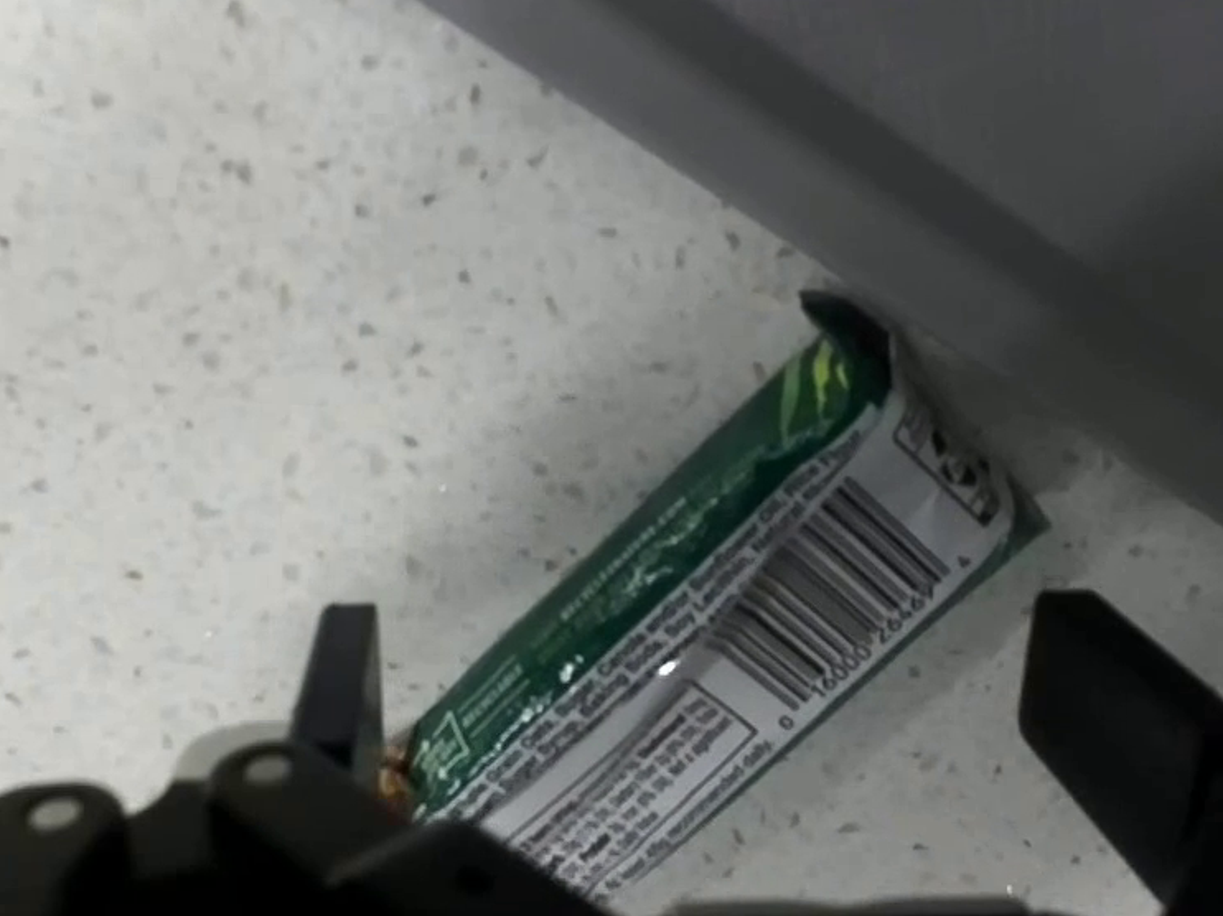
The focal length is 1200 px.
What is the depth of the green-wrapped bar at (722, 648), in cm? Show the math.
Actual size ≈ 4.4 cm
Edge pixels: (617, 527), (801, 738)
Apparent size = sqrt((801 - 617)^2 + (738 - 527)^2) = 280 px
Distance from the camera = focal length * actual size / apparent size = 1200 * 4.4 / 280 = 18.9 cm
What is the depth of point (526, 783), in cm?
18.6
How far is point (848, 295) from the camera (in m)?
0.178
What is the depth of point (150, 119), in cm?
16.5
